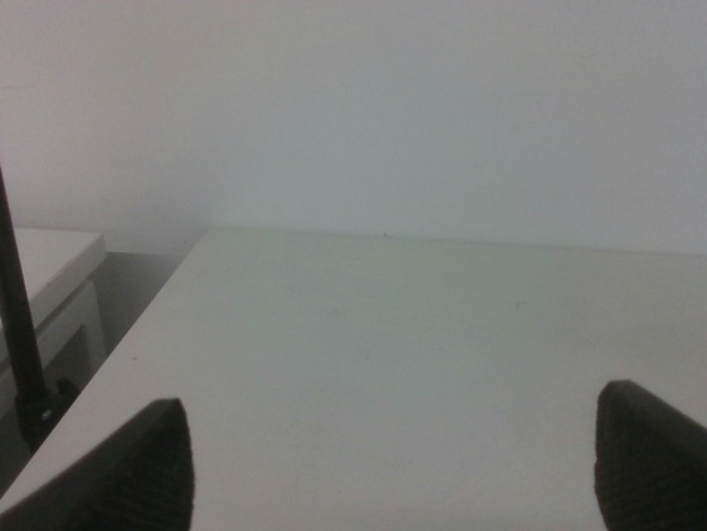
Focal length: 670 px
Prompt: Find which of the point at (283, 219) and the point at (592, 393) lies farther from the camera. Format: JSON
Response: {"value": "point at (283, 219)"}

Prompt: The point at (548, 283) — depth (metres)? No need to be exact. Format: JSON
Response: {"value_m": 0.57}

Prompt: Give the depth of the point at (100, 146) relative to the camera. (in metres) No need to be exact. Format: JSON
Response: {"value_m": 0.65}

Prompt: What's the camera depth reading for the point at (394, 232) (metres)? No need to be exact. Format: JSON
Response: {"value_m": 0.64}

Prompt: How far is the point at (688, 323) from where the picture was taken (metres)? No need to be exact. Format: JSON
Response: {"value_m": 0.51}

